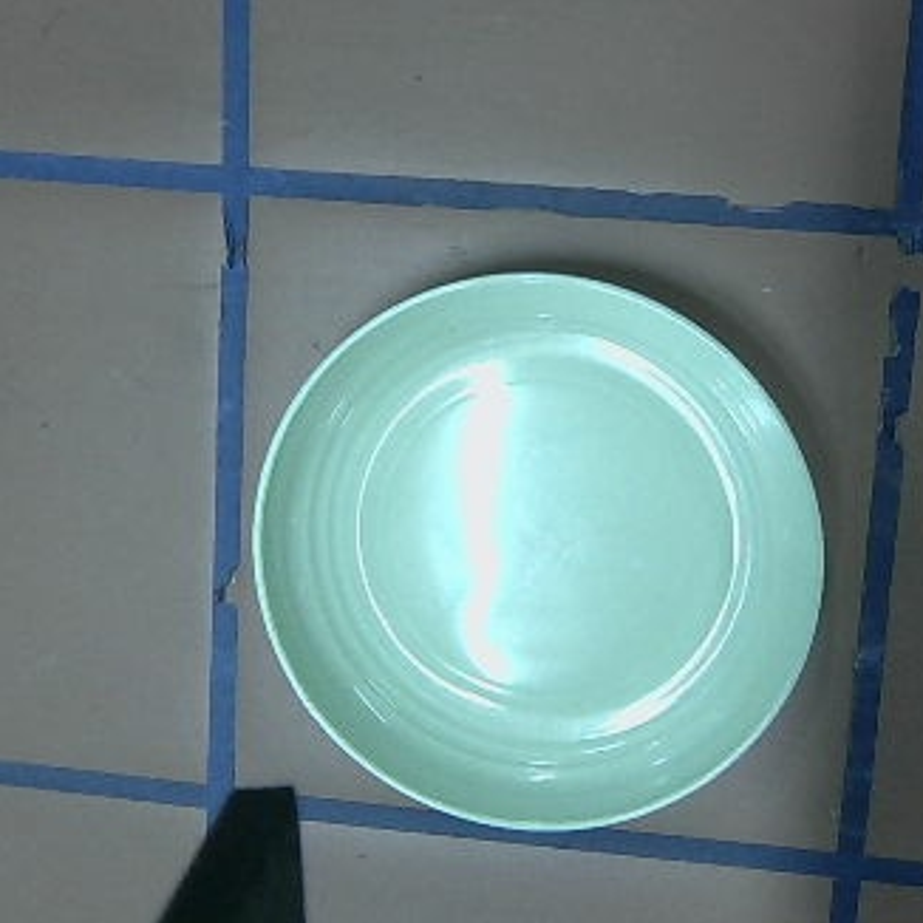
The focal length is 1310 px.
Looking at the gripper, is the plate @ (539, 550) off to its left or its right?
left

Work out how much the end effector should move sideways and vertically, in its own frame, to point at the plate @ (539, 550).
3.1 centimetres to the left, 5.4 centimetres down

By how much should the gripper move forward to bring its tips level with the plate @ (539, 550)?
31.8 centimetres

